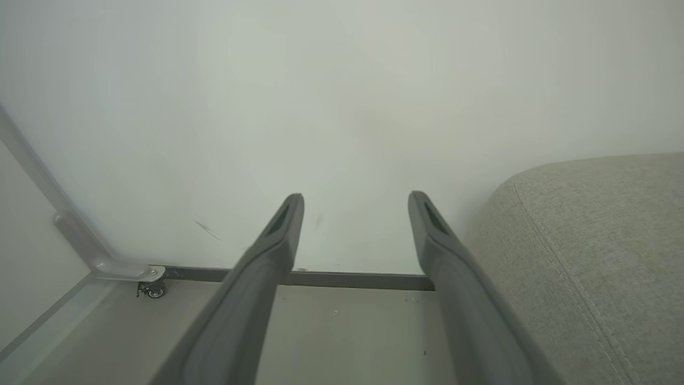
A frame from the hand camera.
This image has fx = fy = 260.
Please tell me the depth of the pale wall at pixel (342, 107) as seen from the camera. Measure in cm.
The pale wall at pixel (342, 107) sits about 37.2 cm away.
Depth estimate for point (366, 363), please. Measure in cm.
Roughly 44.0 cm.
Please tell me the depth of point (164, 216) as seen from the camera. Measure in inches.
Depth: 22.0 in.
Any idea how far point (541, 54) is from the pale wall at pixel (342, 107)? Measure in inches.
My estimate is 9.6 in.
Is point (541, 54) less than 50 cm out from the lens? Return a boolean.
true
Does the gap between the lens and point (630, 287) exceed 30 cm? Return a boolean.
false
